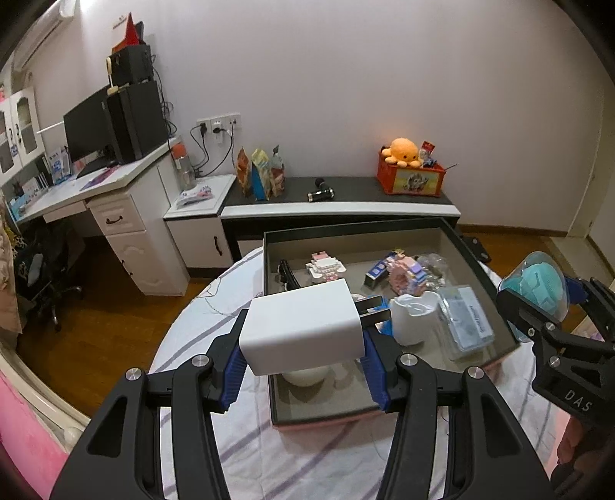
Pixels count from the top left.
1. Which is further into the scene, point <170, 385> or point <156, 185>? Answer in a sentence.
Out of point <170, 385> and point <156, 185>, the one further from the camera is point <156, 185>.
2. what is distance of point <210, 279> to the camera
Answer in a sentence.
The distance between the lens and point <210, 279> is 1270 mm.
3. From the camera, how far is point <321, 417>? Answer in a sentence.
Measured from the camera, point <321, 417> is 147 mm away.
